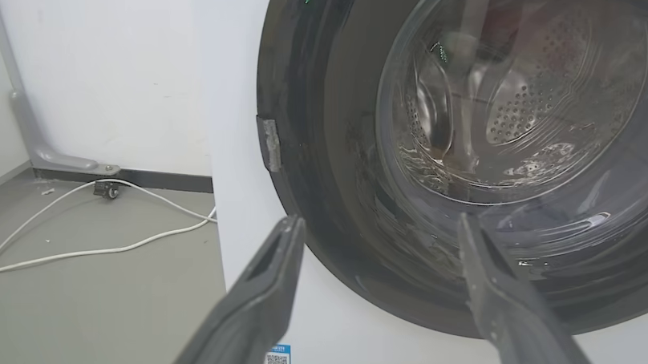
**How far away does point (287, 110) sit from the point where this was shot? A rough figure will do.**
It's roughly 34cm from the lens.

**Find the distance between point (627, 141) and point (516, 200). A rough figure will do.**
~13cm

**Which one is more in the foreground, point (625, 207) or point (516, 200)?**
Point (625, 207), it seems.

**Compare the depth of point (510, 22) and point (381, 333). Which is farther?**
The farther one is point (381, 333).

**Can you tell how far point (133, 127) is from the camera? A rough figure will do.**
Around 110cm.

